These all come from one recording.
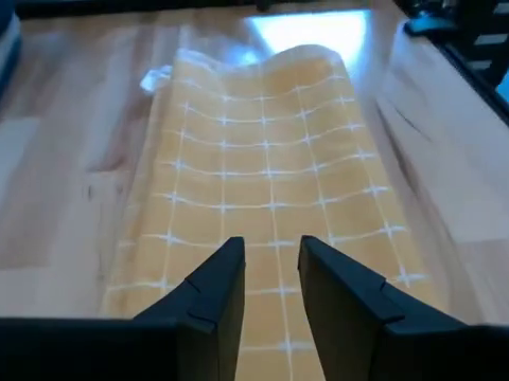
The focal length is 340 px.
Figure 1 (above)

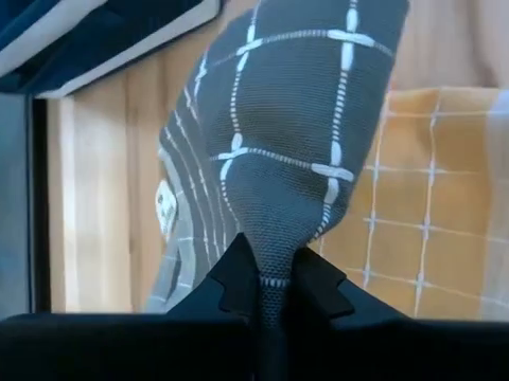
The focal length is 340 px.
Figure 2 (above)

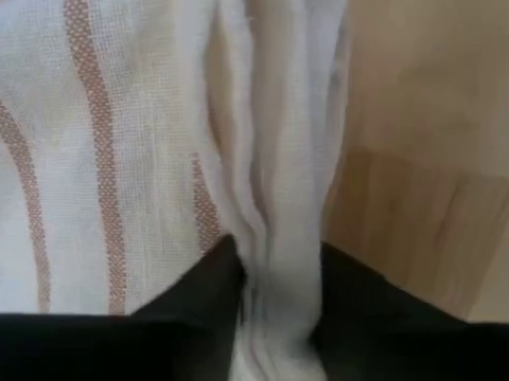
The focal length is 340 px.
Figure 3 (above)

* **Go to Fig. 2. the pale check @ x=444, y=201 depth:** 0.21m.
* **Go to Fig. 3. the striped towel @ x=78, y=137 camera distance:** 0.11m.
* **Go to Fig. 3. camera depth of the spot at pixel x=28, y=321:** 0.03m.
